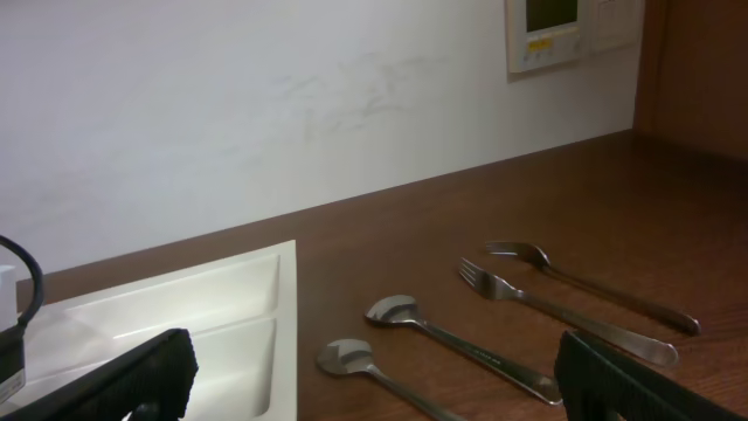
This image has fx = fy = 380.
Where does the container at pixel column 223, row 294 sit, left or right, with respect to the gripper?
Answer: Horizontally, the container at pixel column 223, row 294 is offset from the gripper to the left.
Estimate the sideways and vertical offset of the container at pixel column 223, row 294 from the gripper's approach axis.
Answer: Aligning the claw with the container at pixel column 223, row 294 in gripper coordinates takes 0.163 meters to the left and 0.187 meters down.
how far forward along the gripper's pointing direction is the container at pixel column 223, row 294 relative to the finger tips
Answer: Along the tool axis, the container at pixel column 223, row 294 sits beyond the tool tip by 0.267 meters.
